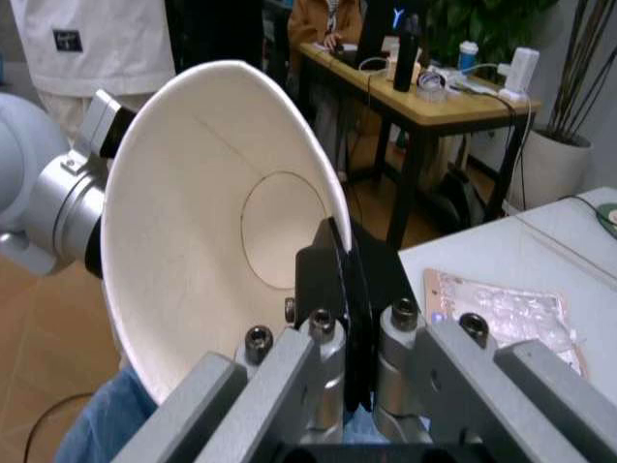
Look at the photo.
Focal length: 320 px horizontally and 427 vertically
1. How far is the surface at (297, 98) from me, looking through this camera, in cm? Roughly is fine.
197 cm.
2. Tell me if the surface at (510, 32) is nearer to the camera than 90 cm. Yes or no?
No.
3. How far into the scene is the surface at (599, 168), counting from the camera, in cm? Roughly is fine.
207 cm.
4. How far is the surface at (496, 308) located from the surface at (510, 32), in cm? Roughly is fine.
240 cm.
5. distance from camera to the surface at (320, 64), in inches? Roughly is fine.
65 in.
